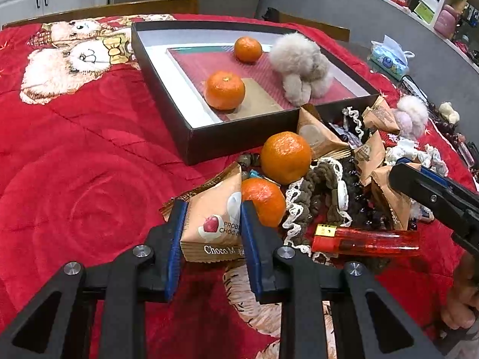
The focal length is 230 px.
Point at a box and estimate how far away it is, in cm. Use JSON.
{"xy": [241, 135], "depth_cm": 17.9}
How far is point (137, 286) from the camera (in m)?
0.062
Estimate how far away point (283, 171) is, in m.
0.163
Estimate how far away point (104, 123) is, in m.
0.190
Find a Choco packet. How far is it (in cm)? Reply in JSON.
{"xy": [214, 219], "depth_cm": 10.7}
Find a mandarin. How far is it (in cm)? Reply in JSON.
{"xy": [264, 200], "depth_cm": 13.6}
